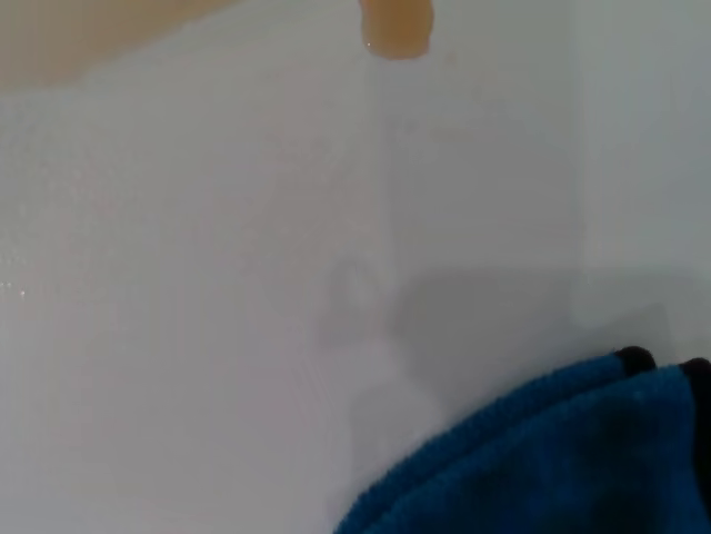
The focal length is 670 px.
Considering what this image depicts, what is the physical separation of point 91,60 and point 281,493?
0.129 metres

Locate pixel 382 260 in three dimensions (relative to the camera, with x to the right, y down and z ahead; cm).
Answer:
(0.6, -0.2, 19.7)

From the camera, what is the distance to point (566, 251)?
20.7 centimetres

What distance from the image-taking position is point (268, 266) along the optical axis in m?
0.192

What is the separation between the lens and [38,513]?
0.591ft

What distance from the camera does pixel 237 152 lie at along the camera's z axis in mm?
189

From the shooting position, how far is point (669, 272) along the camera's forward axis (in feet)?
0.702

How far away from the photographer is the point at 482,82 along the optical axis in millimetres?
201

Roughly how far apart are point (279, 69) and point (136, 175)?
0.162ft

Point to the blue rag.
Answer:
[556, 456]

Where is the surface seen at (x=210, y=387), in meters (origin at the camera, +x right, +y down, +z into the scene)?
(-0.043, 0.033, 0.189)

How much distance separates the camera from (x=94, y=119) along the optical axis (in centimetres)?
18.2

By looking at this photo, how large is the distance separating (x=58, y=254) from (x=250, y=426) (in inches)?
2.76

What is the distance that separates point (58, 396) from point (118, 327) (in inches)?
0.93

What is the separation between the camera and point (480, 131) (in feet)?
0.660
